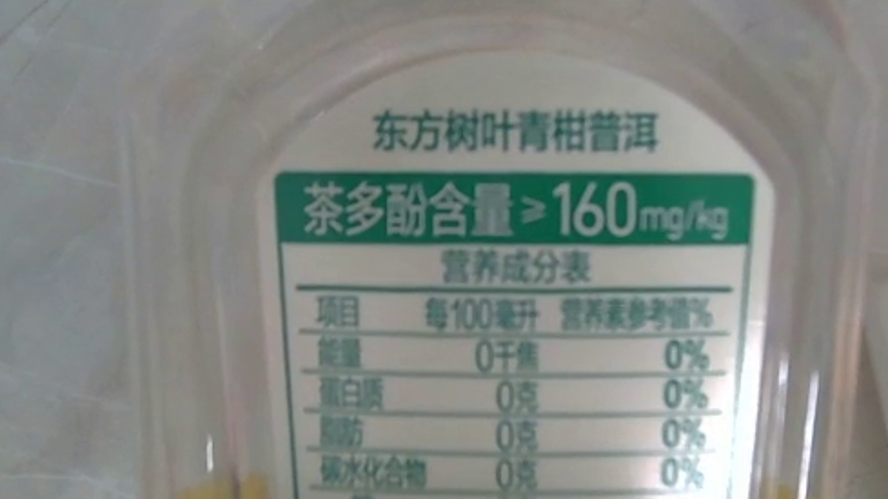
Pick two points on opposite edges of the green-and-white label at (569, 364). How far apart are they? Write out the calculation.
Real span ≈ 3.5 cm
Edges: (275, 364), (756, 364)
Apparent span = 756 - 275 = 481 px
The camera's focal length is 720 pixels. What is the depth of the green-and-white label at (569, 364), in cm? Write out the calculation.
Distance = focal length · real span / apparent span = 720 · 3.5 / 481 = 5.2 cm
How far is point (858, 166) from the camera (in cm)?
11.7
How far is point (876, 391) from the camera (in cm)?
12.4
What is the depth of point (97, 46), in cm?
12.2
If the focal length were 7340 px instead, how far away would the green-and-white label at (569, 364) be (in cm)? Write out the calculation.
Distance = focal length · real span / apparent span = 7340 · 3.5 / 481 = 53.4 cm
